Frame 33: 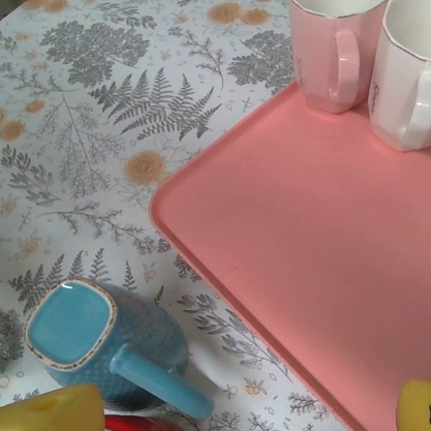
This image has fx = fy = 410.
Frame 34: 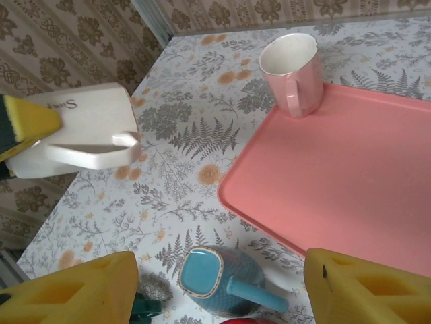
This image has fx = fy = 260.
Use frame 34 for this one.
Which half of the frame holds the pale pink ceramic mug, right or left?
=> right
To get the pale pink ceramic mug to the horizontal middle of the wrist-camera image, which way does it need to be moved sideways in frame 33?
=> left
